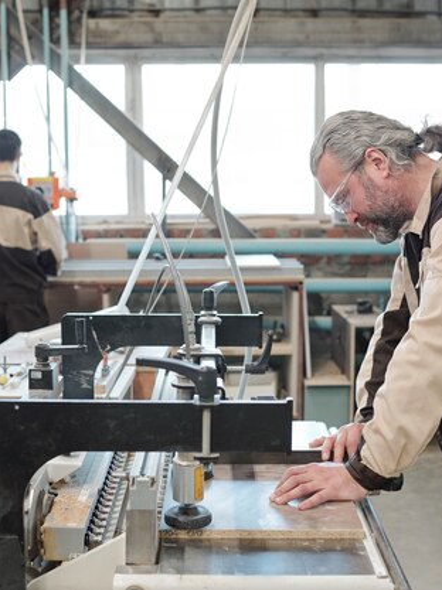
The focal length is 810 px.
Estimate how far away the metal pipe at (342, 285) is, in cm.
371.3
